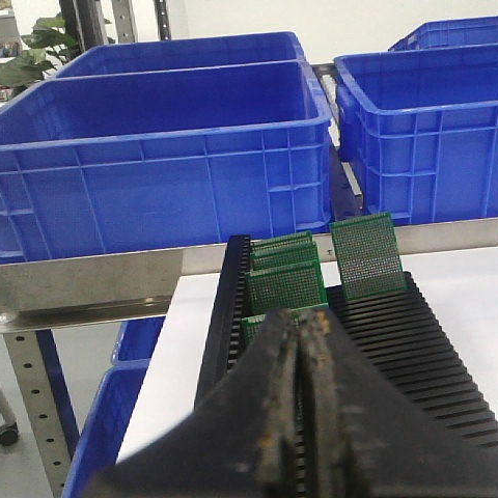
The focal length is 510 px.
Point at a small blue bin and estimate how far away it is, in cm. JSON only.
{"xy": [261, 47], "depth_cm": 108.6}
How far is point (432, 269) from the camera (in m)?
0.589
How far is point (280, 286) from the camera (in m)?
0.407
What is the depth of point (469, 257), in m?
0.609
